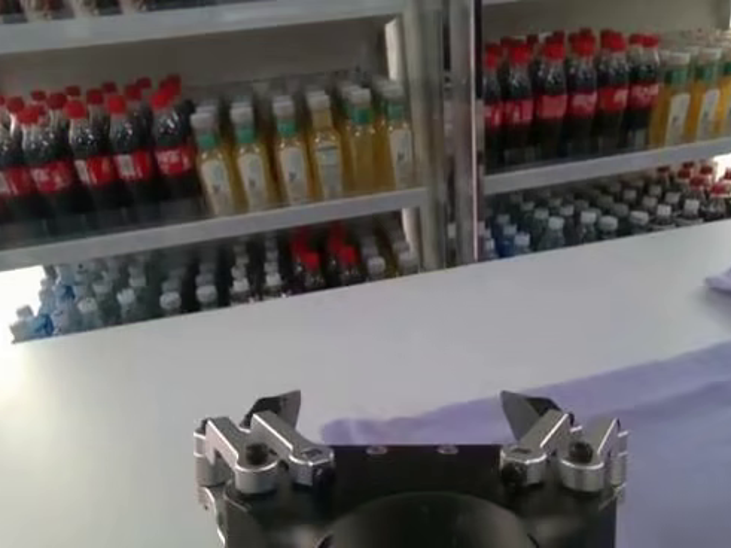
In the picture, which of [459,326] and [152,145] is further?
[152,145]

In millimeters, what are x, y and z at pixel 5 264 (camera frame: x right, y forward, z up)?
(-668, 912, 18)

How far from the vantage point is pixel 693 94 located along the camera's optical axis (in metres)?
1.048

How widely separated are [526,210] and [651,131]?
31.4 cm

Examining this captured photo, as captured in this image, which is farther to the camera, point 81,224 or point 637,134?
point 637,134

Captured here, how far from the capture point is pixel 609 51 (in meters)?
1.002

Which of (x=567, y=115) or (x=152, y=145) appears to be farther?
(x=567, y=115)

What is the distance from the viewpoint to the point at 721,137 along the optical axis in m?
1.077

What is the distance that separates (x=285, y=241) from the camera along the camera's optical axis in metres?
1.188

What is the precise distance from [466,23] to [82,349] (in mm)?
726

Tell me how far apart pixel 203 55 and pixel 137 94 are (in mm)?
252

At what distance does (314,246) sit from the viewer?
1111 mm

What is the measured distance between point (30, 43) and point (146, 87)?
24.2cm

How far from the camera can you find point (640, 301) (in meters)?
0.406

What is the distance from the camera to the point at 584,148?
3.451ft

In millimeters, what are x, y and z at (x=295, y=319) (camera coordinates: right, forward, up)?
(-62, 434, -40)

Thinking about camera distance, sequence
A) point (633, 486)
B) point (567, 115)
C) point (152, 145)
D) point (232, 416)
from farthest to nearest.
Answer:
1. point (567, 115)
2. point (152, 145)
3. point (232, 416)
4. point (633, 486)

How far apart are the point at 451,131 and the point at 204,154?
45.6 centimetres

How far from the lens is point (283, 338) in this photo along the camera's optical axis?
1.336 ft

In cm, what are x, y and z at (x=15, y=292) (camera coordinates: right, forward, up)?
(-88.4, 124.1, -4.7)

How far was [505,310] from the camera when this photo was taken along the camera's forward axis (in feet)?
1.361

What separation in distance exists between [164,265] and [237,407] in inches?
35.61

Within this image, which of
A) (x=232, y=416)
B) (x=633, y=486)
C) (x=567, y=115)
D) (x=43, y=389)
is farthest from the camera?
(x=567, y=115)
